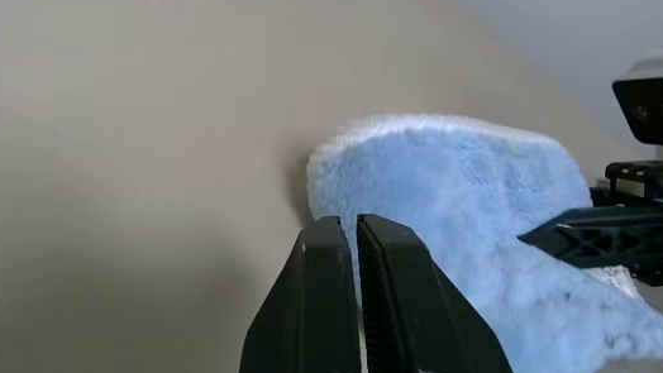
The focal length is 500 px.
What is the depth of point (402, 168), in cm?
16.7
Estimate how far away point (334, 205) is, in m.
0.17
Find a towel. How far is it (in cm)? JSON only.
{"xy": [471, 183], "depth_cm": 17.7}
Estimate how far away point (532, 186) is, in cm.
19.3
